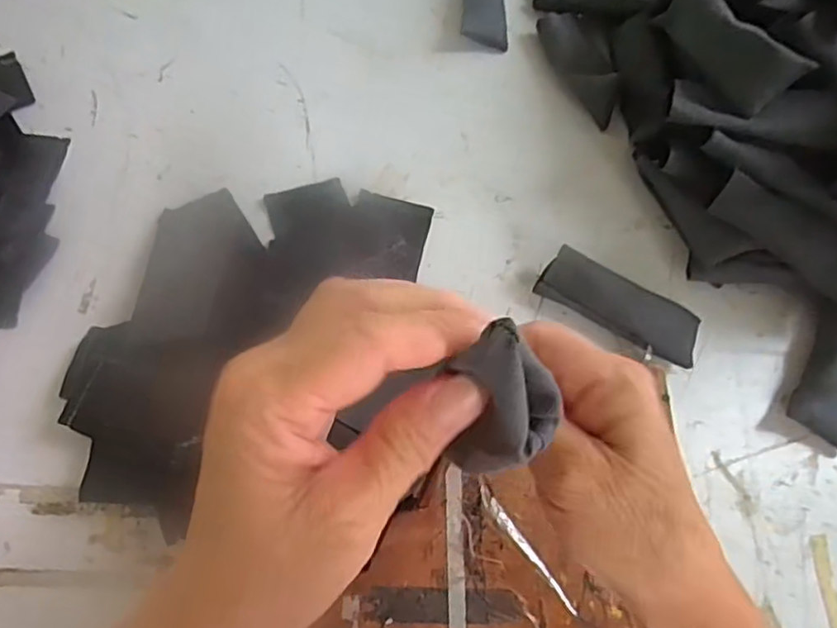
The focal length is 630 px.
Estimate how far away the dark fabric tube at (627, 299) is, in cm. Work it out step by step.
Endpoints: (544, 269), (695, 349)
Physical size ~ 10.9 cm
Apparent size = sqrt((695 - 544)**2 + (349 - 269)**2) = 171 px
Depth = focal length * physical size / apparent size = 630 * 10.9 / 171 = 40.2 cm
